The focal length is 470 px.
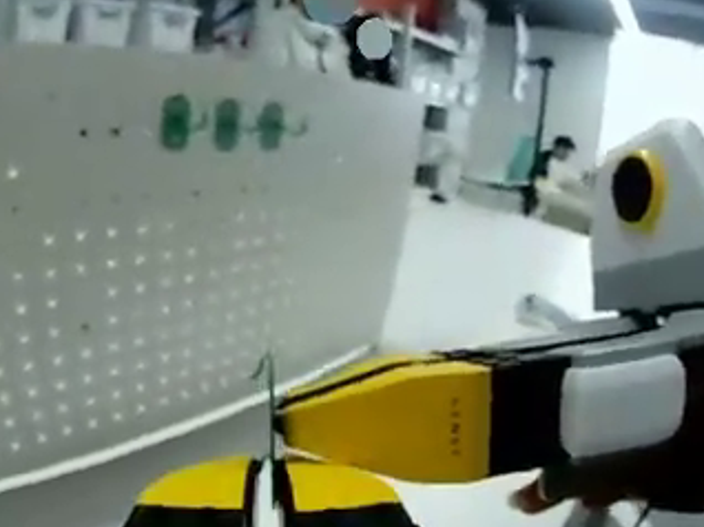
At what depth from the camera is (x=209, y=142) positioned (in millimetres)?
368

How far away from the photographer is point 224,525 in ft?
0.233

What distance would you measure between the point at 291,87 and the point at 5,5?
1.928 metres

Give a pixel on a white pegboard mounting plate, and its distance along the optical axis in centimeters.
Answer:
[34, 271], 28.2 centimeters

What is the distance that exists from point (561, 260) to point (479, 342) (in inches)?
30.22

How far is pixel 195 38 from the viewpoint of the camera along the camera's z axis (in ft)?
8.907

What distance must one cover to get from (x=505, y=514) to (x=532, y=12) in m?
5.392

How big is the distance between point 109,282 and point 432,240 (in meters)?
1.112

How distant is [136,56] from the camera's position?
29.1 cm

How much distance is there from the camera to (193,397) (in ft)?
1.485

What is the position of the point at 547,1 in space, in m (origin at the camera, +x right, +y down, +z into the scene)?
(2.230, -2.681, 4.151)

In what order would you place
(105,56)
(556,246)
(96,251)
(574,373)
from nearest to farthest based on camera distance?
(574,373) → (105,56) → (96,251) → (556,246)

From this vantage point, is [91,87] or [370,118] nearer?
[91,87]

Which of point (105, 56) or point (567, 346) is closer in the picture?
point (567, 346)

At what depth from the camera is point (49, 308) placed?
11.83 inches

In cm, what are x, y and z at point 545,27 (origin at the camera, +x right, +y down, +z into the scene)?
(239.2, -264.2, 468.3)

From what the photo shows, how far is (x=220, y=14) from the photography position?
2764 millimetres

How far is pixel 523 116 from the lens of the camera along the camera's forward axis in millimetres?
4756
